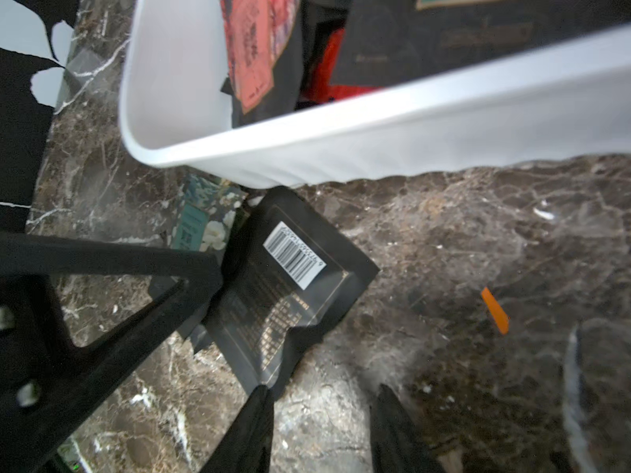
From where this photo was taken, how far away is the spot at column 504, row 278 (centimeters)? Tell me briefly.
The camera is separated from the spot at column 504, row 278 by 9.5cm.
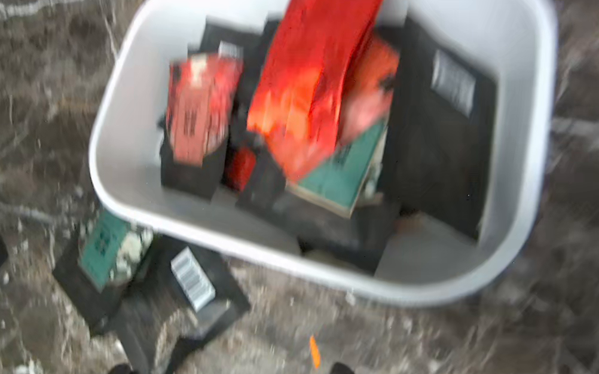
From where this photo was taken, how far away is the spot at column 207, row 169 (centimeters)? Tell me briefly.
The camera is separated from the spot at column 207, row 169 by 25.1cm.
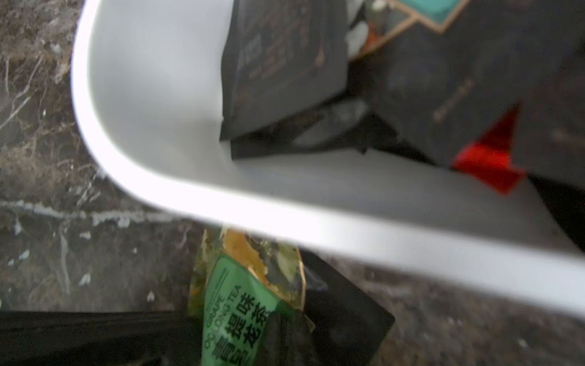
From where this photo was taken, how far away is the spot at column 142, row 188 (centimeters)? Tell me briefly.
The camera is separated from the spot at column 142, row 188 by 4.8cm.
